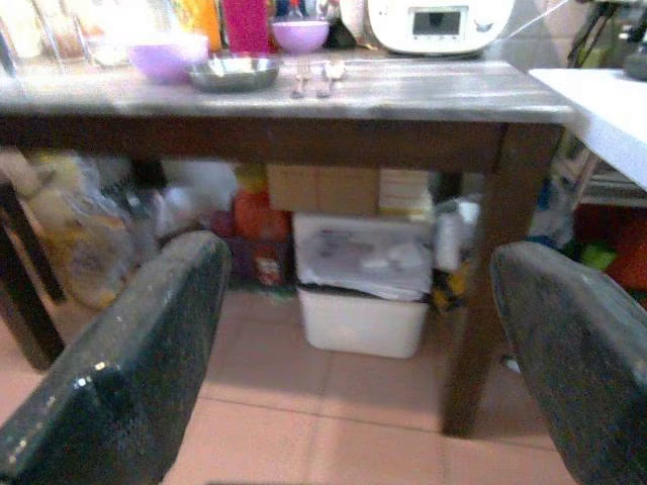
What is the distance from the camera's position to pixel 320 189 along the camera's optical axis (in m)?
1.10

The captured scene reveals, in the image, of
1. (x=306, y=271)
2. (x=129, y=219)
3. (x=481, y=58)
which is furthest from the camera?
(x=129, y=219)

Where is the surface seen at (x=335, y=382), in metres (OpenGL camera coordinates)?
(0.027, -0.352, -0.993)

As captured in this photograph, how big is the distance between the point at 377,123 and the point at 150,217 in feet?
2.79

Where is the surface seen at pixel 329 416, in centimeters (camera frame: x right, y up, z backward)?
(1.1, -40.3, -91.8)

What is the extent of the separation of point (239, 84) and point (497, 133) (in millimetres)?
371

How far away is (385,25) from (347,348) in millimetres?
762

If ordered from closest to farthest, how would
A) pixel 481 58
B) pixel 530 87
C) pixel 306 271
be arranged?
1. pixel 530 87
2. pixel 481 58
3. pixel 306 271

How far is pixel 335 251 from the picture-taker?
3.351ft

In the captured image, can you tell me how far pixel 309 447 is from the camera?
86.6cm

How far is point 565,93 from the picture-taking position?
0.61 m

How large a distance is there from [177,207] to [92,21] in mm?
570

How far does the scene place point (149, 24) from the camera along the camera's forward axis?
3.743ft

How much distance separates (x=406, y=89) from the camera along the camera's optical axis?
587 mm

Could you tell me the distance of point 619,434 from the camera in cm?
6.1

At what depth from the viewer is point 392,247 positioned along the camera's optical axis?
101.5 cm

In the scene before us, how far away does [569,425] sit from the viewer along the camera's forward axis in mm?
72

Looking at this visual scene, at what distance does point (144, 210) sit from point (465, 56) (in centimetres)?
92.0

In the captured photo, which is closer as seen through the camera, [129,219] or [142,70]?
[142,70]

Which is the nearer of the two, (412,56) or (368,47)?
(412,56)

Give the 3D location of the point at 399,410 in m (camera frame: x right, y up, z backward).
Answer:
(0.172, -0.393, -0.927)

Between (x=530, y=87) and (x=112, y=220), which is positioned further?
(x=112, y=220)

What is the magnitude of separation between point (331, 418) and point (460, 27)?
2.840 feet
